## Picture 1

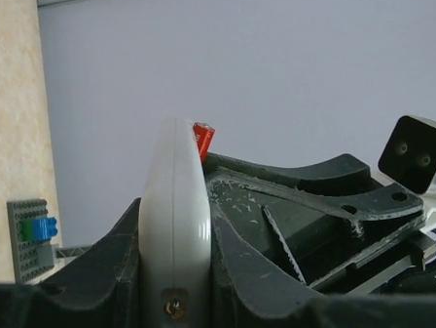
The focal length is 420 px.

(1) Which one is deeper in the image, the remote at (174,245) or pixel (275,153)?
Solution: pixel (275,153)
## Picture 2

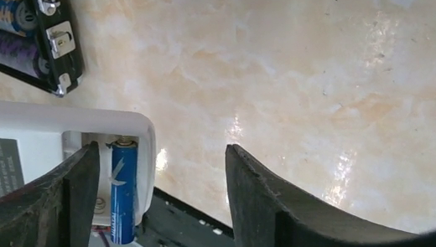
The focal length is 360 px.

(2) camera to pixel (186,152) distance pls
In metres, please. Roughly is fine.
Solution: approximately 0.34 metres
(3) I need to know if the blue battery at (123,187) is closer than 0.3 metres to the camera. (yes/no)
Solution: yes
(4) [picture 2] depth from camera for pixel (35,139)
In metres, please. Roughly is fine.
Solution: approximately 0.13 metres
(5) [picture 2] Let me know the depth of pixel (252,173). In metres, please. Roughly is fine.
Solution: approximately 0.11 metres
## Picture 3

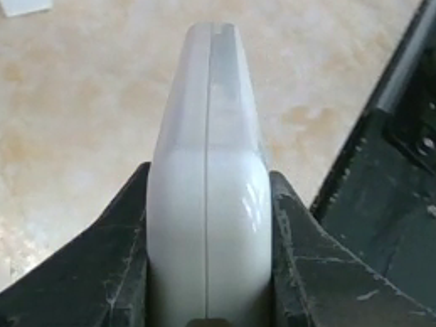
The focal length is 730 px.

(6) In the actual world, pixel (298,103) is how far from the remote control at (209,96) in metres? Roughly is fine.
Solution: approximately 0.44 metres
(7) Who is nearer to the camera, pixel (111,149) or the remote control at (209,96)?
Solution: the remote control at (209,96)
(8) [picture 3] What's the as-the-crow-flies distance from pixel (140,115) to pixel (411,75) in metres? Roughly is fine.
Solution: approximately 0.26 metres
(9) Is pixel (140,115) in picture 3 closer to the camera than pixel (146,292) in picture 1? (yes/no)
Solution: no
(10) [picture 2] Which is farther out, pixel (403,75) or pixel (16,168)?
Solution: pixel (403,75)
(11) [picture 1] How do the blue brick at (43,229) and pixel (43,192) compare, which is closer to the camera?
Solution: the blue brick at (43,229)
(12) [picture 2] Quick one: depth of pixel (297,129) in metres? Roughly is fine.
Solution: approximately 0.26 metres
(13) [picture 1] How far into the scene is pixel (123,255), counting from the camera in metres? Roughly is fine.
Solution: approximately 0.09 metres
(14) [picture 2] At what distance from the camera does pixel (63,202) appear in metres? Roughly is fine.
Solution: approximately 0.09 metres
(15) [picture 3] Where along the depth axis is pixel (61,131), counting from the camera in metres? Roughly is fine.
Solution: approximately 0.44 metres
